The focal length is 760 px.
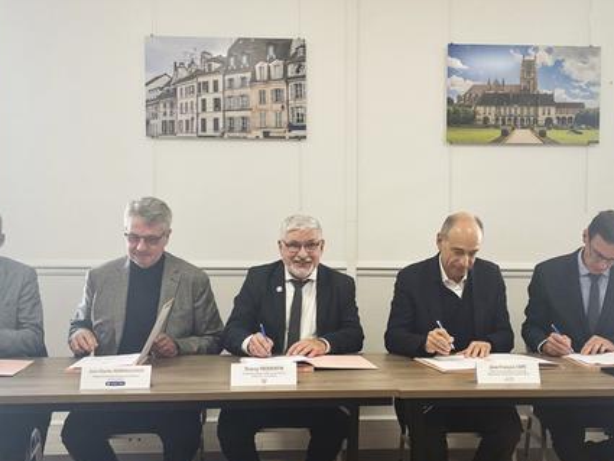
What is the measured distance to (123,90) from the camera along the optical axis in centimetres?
442

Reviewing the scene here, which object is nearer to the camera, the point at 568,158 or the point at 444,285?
the point at 444,285

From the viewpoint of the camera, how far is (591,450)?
131 inches

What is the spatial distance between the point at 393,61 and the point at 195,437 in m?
2.38

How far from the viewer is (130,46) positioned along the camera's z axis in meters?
4.42

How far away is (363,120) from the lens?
4.41 meters

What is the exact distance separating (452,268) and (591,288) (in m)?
0.72

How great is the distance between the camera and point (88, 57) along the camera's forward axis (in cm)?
442

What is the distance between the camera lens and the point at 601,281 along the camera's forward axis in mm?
3556

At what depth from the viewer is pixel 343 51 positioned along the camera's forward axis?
4405mm

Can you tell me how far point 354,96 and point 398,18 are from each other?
52cm

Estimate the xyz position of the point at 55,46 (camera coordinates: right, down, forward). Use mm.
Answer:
(-1398, -1023, 4426)

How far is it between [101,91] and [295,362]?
2383 millimetres

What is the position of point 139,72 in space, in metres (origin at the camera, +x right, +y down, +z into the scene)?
(-0.94, -0.88, 4.41)

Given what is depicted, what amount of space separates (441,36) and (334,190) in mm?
1083

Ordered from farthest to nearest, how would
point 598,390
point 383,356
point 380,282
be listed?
point 380,282, point 383,356, point 598,390

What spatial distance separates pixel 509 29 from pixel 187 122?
1.94 meters

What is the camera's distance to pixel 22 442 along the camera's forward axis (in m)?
3.21

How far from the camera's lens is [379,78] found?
441 centimetres

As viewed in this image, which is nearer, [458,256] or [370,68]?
[458,256]

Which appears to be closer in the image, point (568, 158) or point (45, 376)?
point (45, 376)

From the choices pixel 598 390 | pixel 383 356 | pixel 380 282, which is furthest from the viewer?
pixel 380 282

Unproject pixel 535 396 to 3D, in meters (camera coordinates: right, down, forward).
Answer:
(0.78, 0.56, 2.51)
